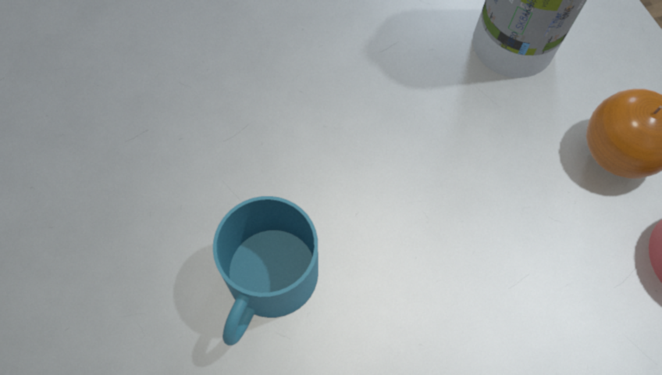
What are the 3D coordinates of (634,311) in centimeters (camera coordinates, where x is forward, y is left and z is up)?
(56.0, -27.1, -11.1)

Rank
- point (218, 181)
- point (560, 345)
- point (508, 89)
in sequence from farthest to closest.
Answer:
1. point (508, 89)
2. point (218, 181)
3. point (560, 345)

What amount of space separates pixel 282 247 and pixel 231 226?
0.225ft

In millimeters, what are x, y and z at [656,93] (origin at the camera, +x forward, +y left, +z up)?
(568, -295, 85)

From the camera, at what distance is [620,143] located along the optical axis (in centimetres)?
55.7

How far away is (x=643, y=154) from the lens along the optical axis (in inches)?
21.73

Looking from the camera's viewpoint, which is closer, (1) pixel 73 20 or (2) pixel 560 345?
(2) pixel 560 345

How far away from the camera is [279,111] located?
635 millimetres

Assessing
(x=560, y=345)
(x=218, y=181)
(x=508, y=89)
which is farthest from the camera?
(x=508, y=89)

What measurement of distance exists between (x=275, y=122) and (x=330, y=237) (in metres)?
0.134

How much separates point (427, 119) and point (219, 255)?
0.843 ft

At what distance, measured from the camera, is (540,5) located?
21.70 inches

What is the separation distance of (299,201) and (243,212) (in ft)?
0.291

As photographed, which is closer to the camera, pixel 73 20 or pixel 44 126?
pixel 44 126

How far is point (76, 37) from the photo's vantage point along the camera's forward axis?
667mm

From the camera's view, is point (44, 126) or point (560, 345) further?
point (44, 126)

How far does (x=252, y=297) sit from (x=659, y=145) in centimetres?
37.4

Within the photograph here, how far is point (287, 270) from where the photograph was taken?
0.566 meters

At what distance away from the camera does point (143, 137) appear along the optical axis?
621 millimetres

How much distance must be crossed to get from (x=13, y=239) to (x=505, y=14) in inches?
19.74

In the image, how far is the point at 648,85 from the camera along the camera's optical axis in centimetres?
65.3

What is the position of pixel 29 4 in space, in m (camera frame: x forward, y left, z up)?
(0.683, 0.329, 0.199)

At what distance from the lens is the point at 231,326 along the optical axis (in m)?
0.483
